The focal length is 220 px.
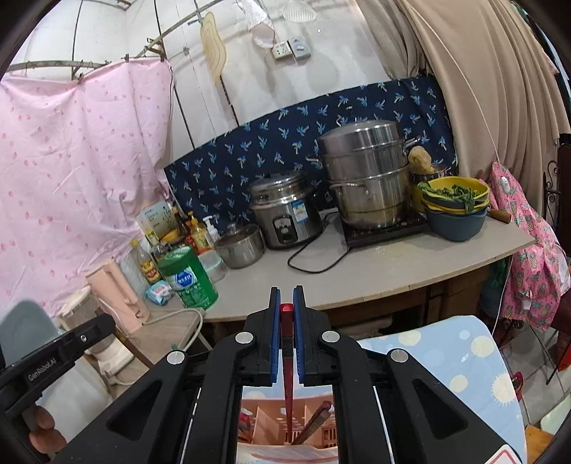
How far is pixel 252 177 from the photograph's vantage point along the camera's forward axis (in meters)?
1.02

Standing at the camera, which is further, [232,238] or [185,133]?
[185,133]

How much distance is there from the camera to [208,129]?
40.55 inches

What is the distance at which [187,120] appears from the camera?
101.6cm

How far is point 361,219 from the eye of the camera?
0.67m

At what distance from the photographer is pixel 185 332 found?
20.25 inches

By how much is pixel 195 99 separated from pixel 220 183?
522 mm

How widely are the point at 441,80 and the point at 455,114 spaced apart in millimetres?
161

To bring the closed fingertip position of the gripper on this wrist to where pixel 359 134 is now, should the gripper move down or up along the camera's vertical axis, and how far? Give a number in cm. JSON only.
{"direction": "up", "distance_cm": 32.7}

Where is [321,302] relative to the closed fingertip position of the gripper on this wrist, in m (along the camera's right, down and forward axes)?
(0.083, 0.115, 0.394)

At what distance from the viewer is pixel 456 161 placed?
702 millimetres

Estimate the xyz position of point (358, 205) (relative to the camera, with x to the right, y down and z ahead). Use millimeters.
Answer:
(216, -104, 643)

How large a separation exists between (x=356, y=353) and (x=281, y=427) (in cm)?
28.4

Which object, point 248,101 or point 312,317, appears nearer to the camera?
point 312,317

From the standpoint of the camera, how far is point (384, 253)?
0.61 meters

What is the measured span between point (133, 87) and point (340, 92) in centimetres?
101.9

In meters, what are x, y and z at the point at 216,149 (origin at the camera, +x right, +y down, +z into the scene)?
(-0.341, -0.437, 0.971)

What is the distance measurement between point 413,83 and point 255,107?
2.530ft

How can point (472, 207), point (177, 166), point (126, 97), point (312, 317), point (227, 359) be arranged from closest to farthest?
point (227, 359) → point (312, 317) → point (472, 207) → point (126, 97) → point (177, 166)

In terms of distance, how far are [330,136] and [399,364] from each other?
650 millimetres

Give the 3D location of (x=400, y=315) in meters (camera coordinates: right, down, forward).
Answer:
(0.435, 0.289, 0.736)

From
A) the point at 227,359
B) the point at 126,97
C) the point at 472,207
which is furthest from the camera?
the point at 126,97

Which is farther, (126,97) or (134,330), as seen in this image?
(126,97)

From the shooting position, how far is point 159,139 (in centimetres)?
94.7

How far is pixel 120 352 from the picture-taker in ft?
1.44

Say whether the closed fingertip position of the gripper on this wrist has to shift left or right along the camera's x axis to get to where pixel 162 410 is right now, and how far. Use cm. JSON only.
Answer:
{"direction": "left", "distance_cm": 3.4}

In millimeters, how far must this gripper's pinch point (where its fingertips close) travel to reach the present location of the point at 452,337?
403
